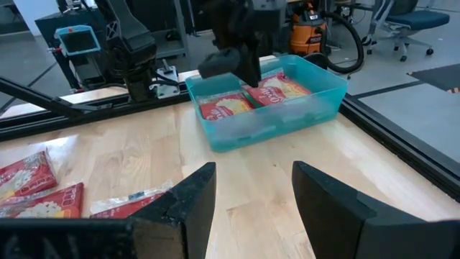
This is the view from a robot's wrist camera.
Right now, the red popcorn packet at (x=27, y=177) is 402 millimetres from the gripper tips.
